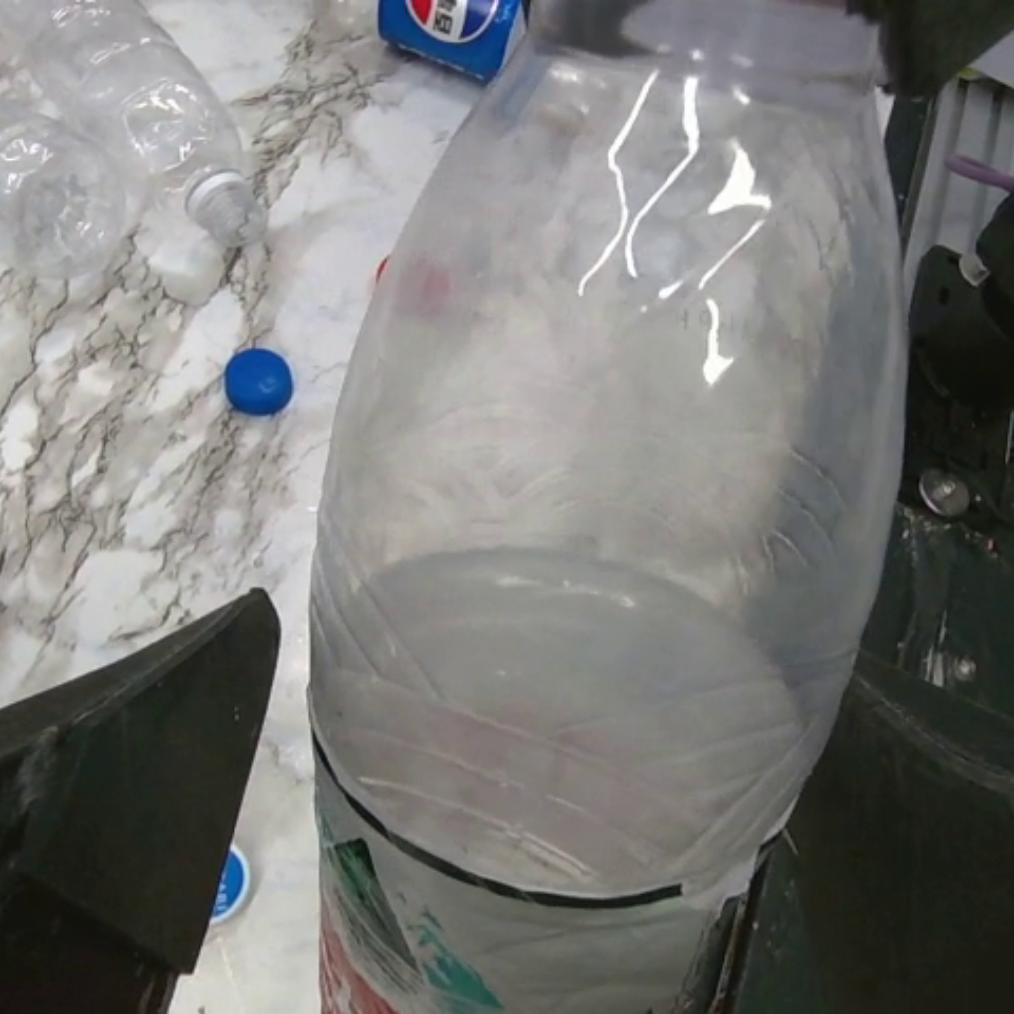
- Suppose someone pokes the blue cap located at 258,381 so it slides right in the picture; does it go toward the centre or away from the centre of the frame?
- toward the centre
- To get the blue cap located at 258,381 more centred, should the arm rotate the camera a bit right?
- no
